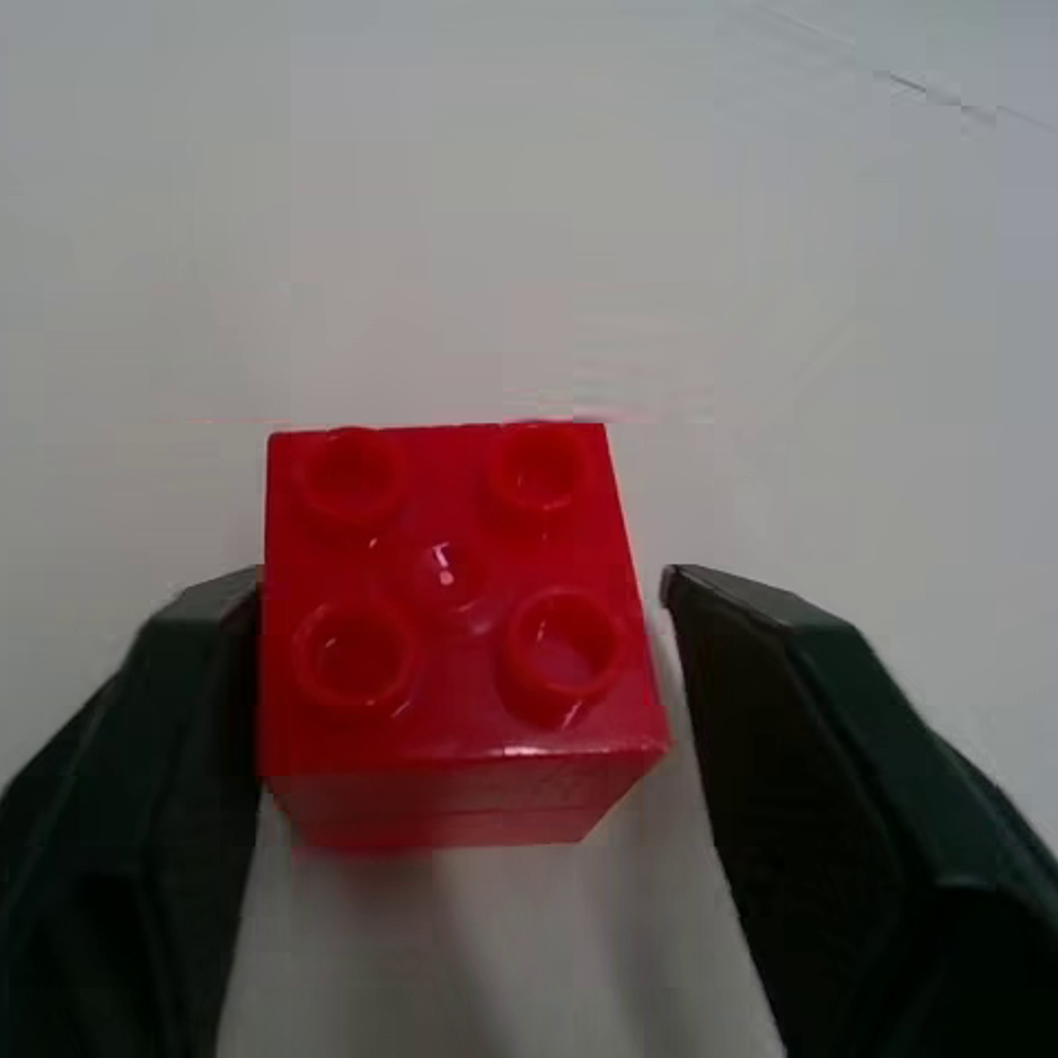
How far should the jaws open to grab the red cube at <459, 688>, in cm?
3.4

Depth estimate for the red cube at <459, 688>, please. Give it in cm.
7.6

